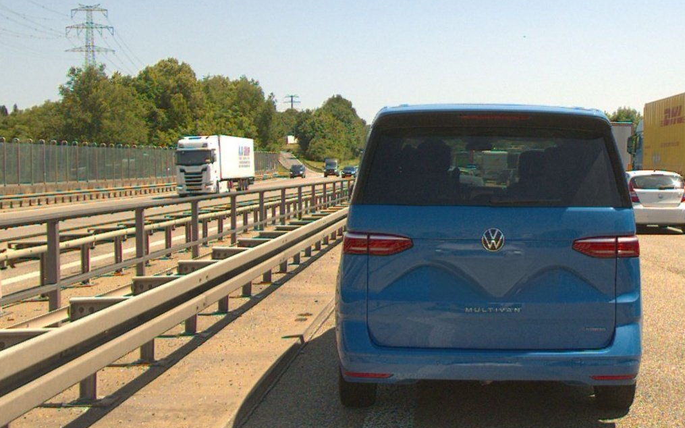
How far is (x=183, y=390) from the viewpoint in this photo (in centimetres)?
719

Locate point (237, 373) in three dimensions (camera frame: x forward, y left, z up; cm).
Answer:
(786, 72, -106)

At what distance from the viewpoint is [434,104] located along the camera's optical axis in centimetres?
650

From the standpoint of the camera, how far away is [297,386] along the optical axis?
7711mm

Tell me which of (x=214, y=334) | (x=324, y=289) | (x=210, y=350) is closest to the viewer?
(x=210, y=350)

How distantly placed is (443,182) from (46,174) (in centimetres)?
6414

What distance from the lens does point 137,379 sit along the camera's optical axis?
7.67 metres

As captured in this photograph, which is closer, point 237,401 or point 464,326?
point 464,326

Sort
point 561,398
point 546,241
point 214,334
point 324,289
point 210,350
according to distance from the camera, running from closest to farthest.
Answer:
1. point 546,241
2. point 561,398
3. point 210,350
4. point 214,334
5. point 324,289

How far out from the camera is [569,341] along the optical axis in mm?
6149

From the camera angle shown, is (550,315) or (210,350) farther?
(210,350)

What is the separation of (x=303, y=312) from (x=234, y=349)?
7.22ft

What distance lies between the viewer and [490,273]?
20.6 ft

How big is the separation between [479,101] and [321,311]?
4715 millimetres

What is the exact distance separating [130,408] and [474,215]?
2375 mm

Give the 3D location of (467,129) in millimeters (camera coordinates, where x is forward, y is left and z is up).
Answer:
(6336, -726, 468)

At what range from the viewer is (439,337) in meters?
6.20

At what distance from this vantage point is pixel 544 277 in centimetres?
608

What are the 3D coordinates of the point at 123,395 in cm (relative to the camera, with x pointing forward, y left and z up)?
(705, 135, -107)

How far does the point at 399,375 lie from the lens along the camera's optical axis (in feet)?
20.3

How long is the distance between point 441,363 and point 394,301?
1.41 feet

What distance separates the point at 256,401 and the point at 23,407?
251 centimetres

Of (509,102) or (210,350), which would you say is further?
(210,350)
